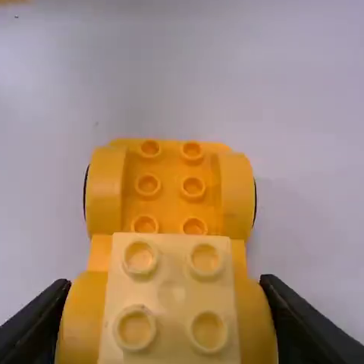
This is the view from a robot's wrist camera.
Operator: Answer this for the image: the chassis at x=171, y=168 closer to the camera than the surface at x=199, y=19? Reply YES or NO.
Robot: YES
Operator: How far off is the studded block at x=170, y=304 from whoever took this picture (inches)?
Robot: 2.7 in
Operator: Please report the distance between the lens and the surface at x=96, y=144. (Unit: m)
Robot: 0.149 m
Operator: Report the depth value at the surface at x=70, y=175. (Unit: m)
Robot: 0.140 m
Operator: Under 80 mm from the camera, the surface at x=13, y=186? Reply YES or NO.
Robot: NO
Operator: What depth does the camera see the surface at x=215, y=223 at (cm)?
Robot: 9.4 cm
